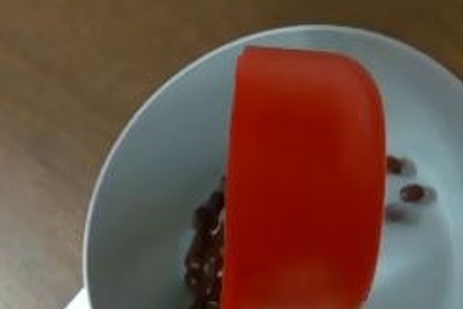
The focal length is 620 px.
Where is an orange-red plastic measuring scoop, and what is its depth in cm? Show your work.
Pixel: (306, 131)
Edge pixels: (226, 235), (378, 245)
Apparent size = sqrt((378 - 226)^2 + (245 - 235)^2) = 152 px
Real size: about 2.7 cm
Depth = focal length * real size / apparent size = 620 * 2.7 / 152 = 11.0 cm
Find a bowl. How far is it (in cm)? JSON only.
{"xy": [450, 260], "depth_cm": 18.8}
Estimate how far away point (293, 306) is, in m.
0.11
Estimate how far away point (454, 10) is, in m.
0.25
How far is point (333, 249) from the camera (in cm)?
10.6
